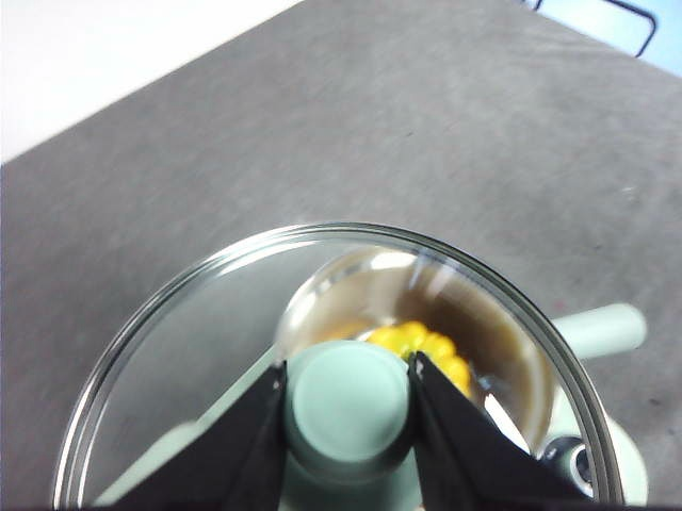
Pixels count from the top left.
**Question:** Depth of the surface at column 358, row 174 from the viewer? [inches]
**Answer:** Approximately 21.2 inches

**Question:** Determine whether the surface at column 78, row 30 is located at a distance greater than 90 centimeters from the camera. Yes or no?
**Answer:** No

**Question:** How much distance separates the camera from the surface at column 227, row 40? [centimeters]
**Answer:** Approximately 66.0 centimeters

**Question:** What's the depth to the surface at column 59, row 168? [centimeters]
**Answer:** Approximately 50.8 centimeters

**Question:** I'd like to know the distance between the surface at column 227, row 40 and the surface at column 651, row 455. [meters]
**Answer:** Approximately 0.666 meters

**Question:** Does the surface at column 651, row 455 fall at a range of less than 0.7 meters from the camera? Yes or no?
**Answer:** Yes

